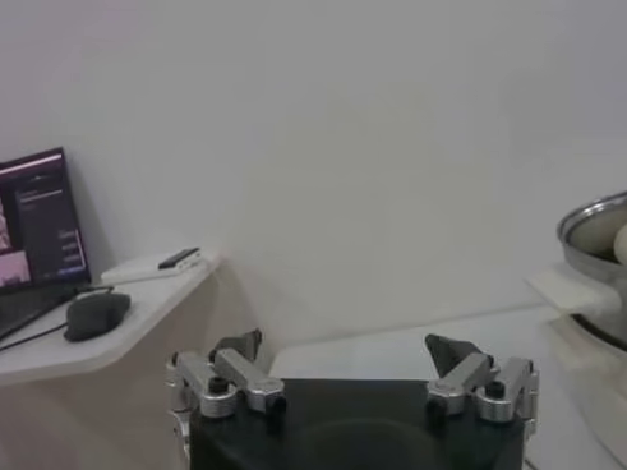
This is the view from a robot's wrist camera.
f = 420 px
The depth at pixel column 19, row 374 is 48.2 centimetres.
Between the laptop located at column 0, row 230 and pixel column 503, row 38, the more distant from the lens is the laptop located at column 0, row 230.
Pixel column 585, row 87 lies at roughly 61.8 centimetres from the camera.
